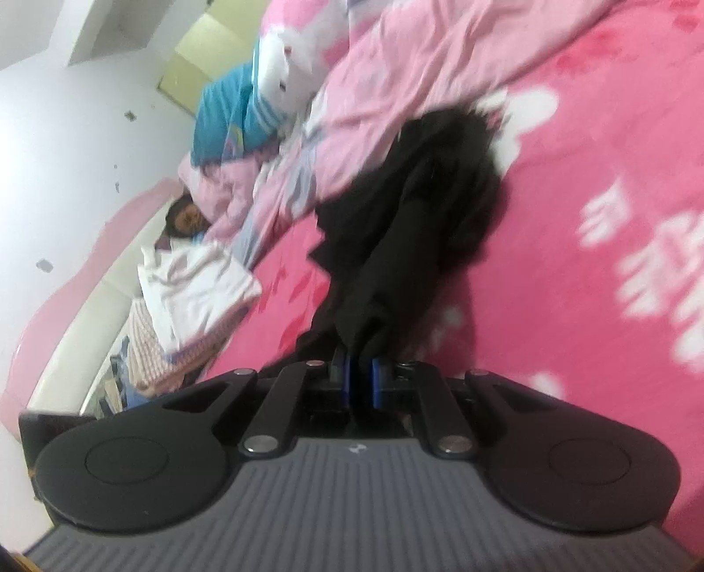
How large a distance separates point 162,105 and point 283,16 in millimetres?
1824

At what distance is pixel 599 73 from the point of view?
0.697 ft

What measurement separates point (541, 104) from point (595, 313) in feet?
0.816

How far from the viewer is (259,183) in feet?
2.872

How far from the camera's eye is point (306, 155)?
62.4cm

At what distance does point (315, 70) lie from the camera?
0.682 metres

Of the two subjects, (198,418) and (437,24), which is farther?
(437,24)

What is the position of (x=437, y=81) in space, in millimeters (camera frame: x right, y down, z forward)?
(115, -265, 400)

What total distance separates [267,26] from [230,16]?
57.14 inches

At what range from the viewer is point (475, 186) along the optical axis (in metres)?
0.233

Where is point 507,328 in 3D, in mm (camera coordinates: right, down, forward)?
(83, 32, 166)

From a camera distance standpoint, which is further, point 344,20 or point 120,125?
point 120,125

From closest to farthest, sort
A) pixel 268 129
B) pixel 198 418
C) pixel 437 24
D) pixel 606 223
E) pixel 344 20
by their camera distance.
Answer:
1. pixel 198 418
2. pixel 606 223
3. pixel 437 24
4. pixel 344 20
5. pixel 268 129

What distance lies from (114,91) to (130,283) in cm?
152.0

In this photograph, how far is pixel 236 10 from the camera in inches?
59.56

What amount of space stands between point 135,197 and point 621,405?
188.1 cm

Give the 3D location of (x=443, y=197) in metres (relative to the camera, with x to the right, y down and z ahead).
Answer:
(0.062, -0.051, 0.223)

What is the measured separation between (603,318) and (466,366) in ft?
0.266

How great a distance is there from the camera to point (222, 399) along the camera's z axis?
0.071 m

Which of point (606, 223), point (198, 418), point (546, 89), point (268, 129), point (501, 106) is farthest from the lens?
point (268, 129)

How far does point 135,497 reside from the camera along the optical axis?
34mm

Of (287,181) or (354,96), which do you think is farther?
(287,181)

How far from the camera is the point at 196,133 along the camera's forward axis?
2.739 ft
